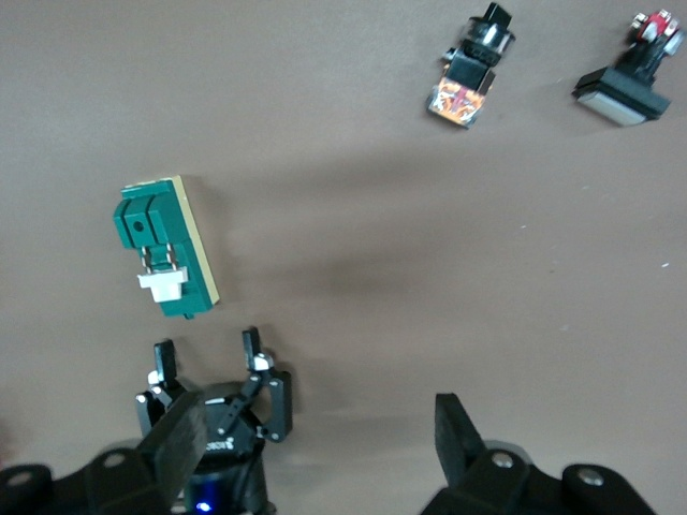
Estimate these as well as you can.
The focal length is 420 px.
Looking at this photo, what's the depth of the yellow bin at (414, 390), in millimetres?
I can't spot any yellow bin.
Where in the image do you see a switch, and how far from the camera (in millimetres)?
(167, 249), 342mm
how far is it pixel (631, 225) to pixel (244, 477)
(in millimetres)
375mm
